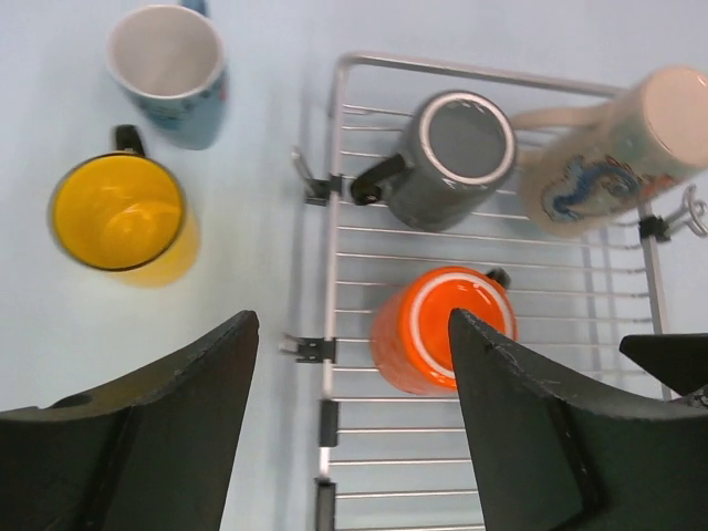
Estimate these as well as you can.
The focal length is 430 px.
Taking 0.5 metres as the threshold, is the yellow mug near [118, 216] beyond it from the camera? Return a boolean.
False
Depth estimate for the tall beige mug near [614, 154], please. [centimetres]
30.1 centimetres.
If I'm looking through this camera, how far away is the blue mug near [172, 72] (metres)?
0.377 metres.
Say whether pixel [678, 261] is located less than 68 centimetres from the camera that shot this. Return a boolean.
True
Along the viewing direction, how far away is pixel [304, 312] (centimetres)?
39.0 centimetres.
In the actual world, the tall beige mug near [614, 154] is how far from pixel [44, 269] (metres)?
0.455 metres.
